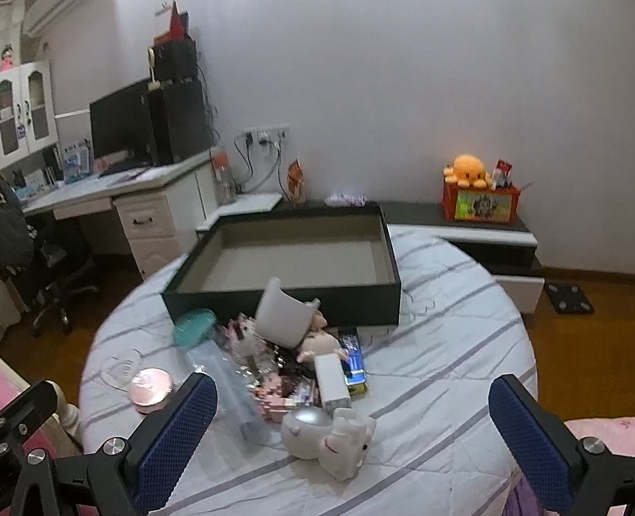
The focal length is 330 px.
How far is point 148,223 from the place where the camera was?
1.248m

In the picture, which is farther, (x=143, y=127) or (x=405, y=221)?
(x=143, y=127)

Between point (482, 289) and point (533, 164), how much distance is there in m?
1.333

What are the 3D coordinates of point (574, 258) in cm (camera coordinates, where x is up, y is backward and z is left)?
(2.9, -144.4, -146.3)

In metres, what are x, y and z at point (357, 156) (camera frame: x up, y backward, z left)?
(0.485, -1.490, -0.184)

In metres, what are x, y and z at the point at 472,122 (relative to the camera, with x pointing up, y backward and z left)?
(0.641, -1.290, -0.694)

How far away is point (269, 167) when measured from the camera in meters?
1.595

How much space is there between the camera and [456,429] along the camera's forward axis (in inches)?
8.87

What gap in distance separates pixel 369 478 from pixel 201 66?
1.773 m

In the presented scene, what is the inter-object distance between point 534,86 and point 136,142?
6.577 feet

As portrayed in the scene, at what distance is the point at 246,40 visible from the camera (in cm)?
129.7

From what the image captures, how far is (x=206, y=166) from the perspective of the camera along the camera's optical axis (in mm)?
1458

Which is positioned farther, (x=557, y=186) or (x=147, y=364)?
(x=557, y=186)

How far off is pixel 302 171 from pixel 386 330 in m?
1.307

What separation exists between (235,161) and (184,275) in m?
1.322

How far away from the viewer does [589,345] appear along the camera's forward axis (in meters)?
1.046

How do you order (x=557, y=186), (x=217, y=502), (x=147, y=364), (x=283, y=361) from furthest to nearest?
(x=557, y=186)
(x=147, y=364)
(x=283, y=361)
(x=217, y=502)

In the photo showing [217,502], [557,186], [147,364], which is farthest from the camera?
[557,186]

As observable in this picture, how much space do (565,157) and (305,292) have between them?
1.616 metres

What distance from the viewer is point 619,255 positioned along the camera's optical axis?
4.404 ft

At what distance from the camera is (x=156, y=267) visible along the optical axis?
136.2 centimetres

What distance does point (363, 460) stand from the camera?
0.213 metres
